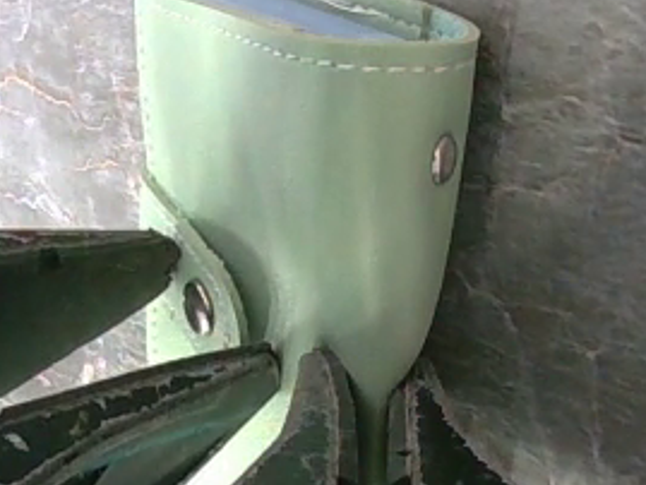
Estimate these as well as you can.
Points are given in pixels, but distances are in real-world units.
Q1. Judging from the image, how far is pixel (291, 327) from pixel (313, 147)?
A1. About 3.2 cm.

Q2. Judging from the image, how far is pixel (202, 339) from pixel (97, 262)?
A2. About 2.5 cm.

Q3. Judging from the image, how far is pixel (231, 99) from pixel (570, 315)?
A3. About 6.0 cm.

